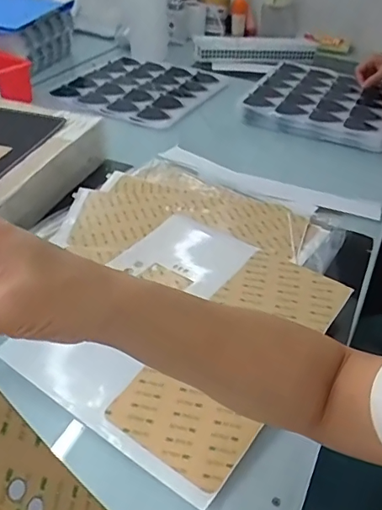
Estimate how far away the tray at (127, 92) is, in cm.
111.8
